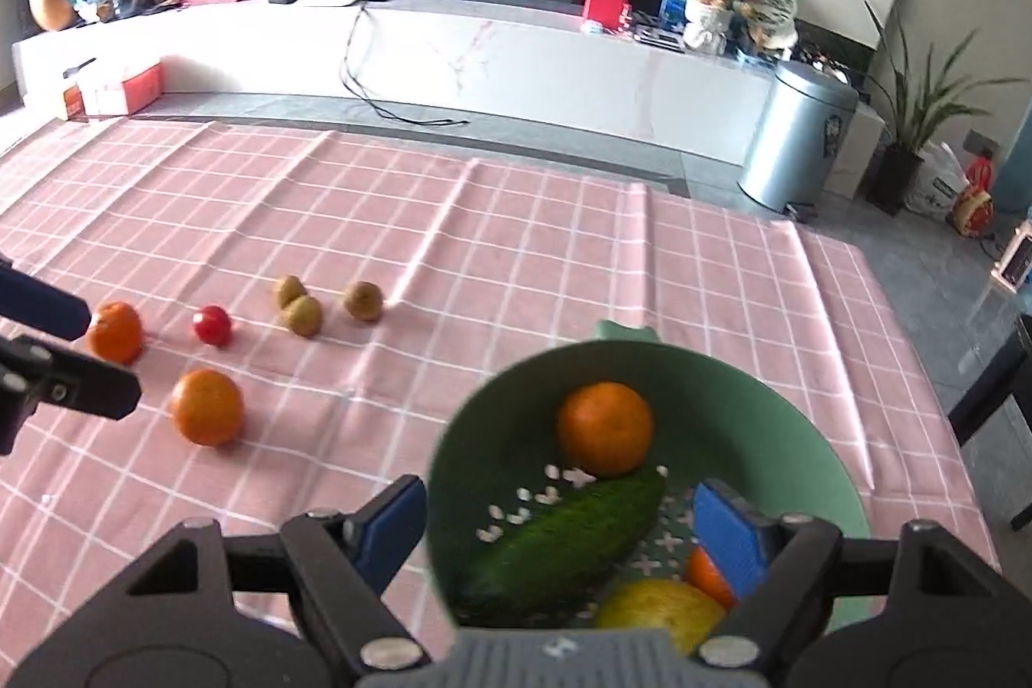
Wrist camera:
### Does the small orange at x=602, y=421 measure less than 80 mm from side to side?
yes

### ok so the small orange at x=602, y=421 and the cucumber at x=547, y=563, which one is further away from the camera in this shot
small orange

